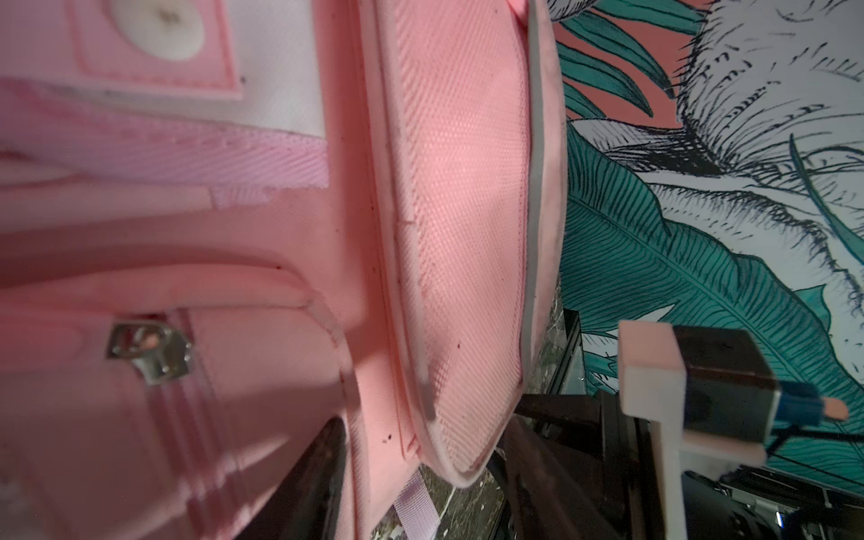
### With only the camera's flash lighting them and equally reflective surfaces, which should I tell someone will look dimmer, the zip slider or the grey reflective strip?
the grey reflective strip

### To protect a centred gripper from the zip slider, on which side should a bumper pad go, right or left?
left

### Which side of the zip slider is the inner side, facing the grey reflective strip, in the image, left or right?
right

### Which is nearer to bumping into the bottom border of the picture: the zip slider or the grey reflective strip?
the zip slider

### Seen from the wrist camera, should the robot steer its gripper right or left to retreat from the grey reflective strip?
left

